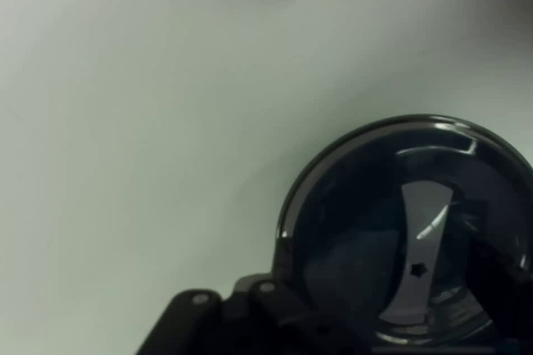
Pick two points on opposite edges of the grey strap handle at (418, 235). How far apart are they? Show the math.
Real size ≈ 6.4 cm
Endpoints: (402, 325), (429, 180)
Size in pixels = sqrt((429 - 402)^2 + (325 - 180)^2) = 147 px
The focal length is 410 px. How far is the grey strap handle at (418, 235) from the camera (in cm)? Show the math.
Distance = focal length * real size / size in pixels = 410 * 6.4 / 147 = 17.9 cm
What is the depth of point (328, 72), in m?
0.200
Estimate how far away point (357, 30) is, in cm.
19.5
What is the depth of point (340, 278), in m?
0.181
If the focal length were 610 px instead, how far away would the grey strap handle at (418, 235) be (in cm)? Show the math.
Distance = focal length * real size / size in pixels = 610 * 6.4 / 147 = 26.6 cm
